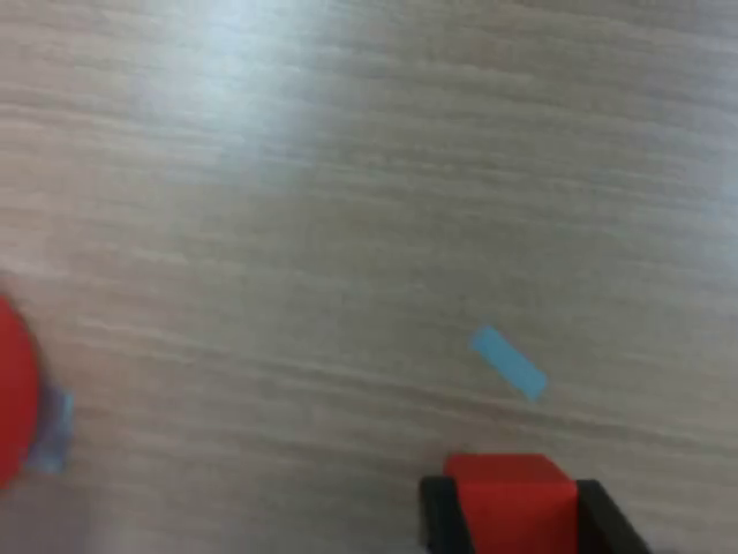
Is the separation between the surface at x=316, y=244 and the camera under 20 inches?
yes

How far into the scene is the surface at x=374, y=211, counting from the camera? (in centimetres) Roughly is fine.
Its depth is about 19 centimetres.

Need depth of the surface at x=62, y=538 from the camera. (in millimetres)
About 200 millimetres.

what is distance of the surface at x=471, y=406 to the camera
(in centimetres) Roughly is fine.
19 centimetres from the camera.

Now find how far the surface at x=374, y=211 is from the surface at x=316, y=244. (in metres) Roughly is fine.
That's roughly 0.02 metres.

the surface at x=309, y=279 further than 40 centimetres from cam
no

